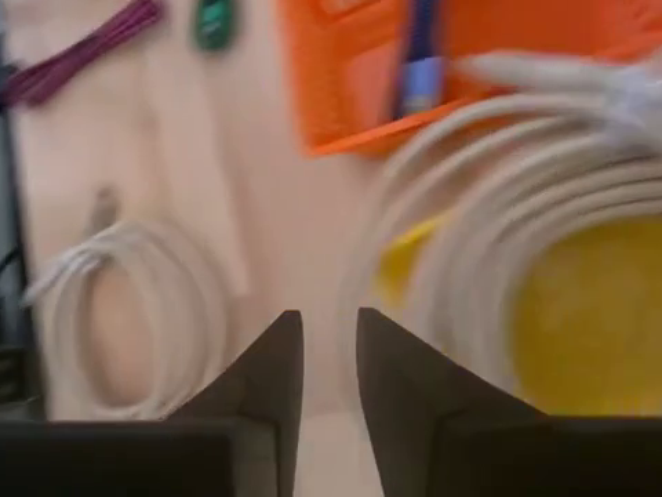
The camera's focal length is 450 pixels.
how much to move the arm left or right and up or down so it lines up with the orange basket at (345, 36)
(in cm) -> right: 2.2 centimetres; up: 8.2 centimetres
Distance from the jaw tips to the orange basket at (345, 36) along the approach axis? (in cm) -> 19.1 centimetres
